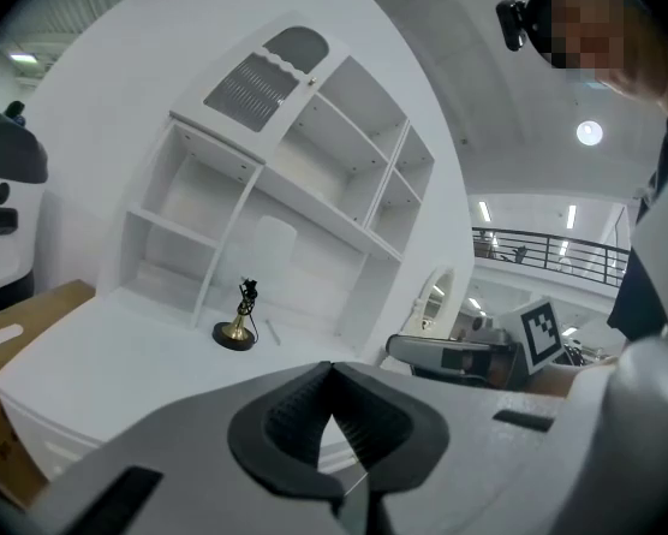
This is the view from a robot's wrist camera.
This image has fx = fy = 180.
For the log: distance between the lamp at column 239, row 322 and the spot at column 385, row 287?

About 0.649 metres

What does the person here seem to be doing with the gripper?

Possibly demonstrating a tabletop task

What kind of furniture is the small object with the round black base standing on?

A white desk with shelves

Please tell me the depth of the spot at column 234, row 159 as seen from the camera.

About 0.434 metres

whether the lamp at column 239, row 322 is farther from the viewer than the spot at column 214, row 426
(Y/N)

Y

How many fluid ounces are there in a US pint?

There are 16 US fluid ounces in a US pint.

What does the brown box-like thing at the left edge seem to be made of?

Cardboard or wood

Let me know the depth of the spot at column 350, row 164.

About 0.798 metres

